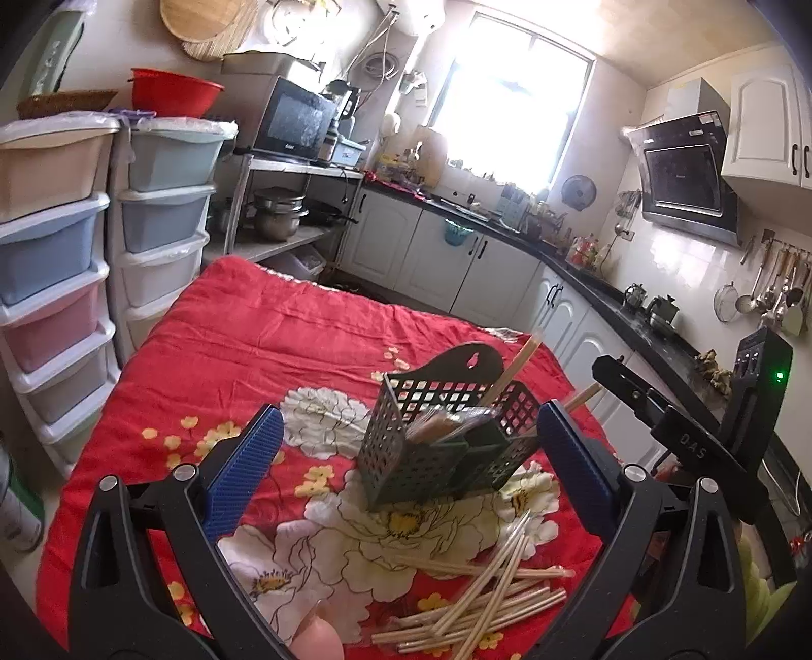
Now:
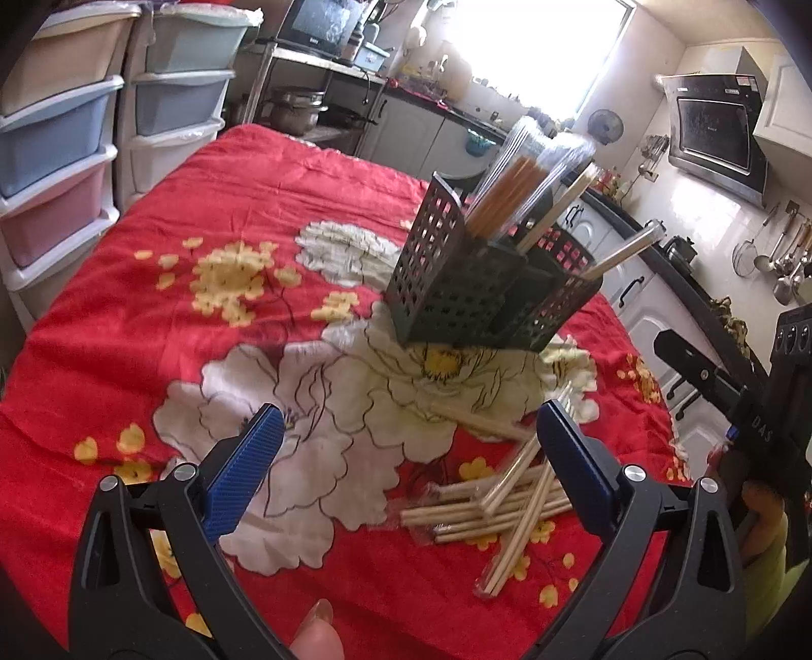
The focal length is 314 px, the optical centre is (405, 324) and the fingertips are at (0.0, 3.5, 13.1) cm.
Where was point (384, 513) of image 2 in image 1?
[359, 636]
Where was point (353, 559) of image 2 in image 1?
out of view
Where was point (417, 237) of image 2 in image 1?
[376, 425]
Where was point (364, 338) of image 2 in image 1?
[337, 514]
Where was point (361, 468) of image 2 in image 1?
[341, 607]
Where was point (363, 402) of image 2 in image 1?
[340, 561]
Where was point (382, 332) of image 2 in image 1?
[352, 505]
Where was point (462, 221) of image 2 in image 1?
[404, 437]
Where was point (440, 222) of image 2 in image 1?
[390, 427]
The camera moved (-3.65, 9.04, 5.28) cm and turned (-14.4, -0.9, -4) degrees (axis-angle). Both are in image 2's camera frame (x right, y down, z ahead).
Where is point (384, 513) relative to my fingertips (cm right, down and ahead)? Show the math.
Same point in image 1: (359, 636)
Lens distortion: too large to triangulate
Depth ≈ 15.1 cm
Right of the camera ≈ -1.1 cm
Down from the camera ≈ 10.5 cm
From the fingertips = (right, down, depth) − fingertips = (-1.1, 10.5, 15.1) − (0.0, 3.5, 13.1) = (-1.1, 7.0, 2.0) cm
Would the fingertips close on that exact spot? no
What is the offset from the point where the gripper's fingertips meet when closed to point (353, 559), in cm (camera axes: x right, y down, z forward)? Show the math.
Same point in image 1: out of view, so can't triangulate
Depth ≈ 12.4 cm
Right of the camera ≈ -2.6 cm
Down from the camera ≈ 11.9 cm
From the fingertips = (right, down, depth) − fingertips = (-2.6, 11.9, 12.4) − (0.0, 3.5, 13.1) = (-2.6, 8.4, -0.7) cm
Would the fingertips close on that exact spot? no
